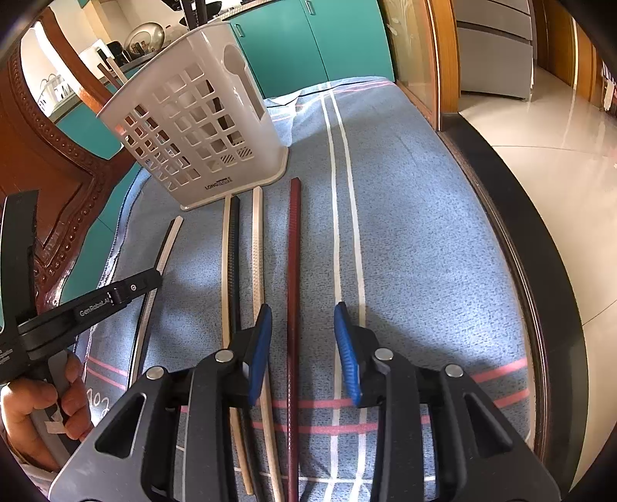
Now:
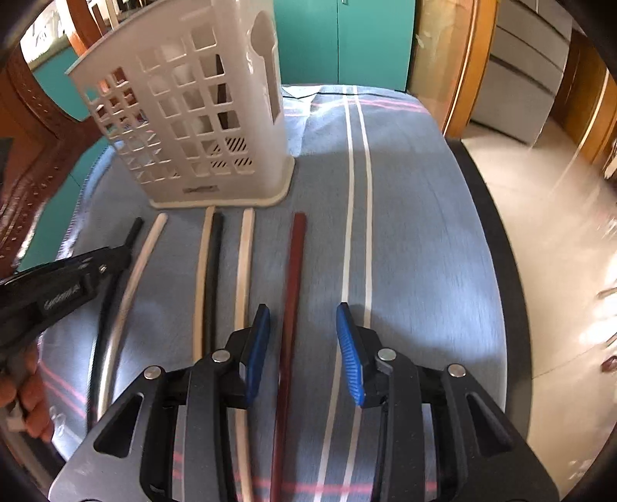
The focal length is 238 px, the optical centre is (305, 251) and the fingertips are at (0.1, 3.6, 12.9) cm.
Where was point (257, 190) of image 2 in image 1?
[261, 172]
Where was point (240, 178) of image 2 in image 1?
[245, 165]
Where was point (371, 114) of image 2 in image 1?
[342, 98]
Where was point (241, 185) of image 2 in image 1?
[247, 171]
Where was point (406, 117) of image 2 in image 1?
[372, 93]
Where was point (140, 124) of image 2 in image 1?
[163, 141]
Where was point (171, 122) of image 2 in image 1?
[185, 134]
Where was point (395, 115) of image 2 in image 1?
[363, 93]
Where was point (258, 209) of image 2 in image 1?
[264, 186]
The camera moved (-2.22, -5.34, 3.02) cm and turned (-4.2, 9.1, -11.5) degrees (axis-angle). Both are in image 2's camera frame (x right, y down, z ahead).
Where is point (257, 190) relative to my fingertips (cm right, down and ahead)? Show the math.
Same point in image 1: (261, 172)
Lens distortion: too large to triangulate
Depth by eye ≈ 16.2 cm
Right of the camera ≈ -3.4 cm
Down from the camera ≈ -4.3 cm
From the fingertips = (right, down, depth) - fingertips = (-3.4, -4.3, 16.2) - (0.1, 3.6, 12.9) = (-3.5, -7.9, 3.3) cm
Between the fingers? no
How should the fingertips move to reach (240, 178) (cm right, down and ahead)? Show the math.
Same point in image 1: (245, 165)
Lens distortion: too large to triangulate
Depth by eye ≈ 15.2 cm
Right of the camera ≈ -4.4 cm
Down from the camera ≈ -4.9 cm
From the fingertips = (right, down, depth) - fingertips = (-4.4, -4.9, 15.2) - (0.1, 3.6, 12.9) = (-4.5, -8.5, 2.3) cm
Between the fingers? no
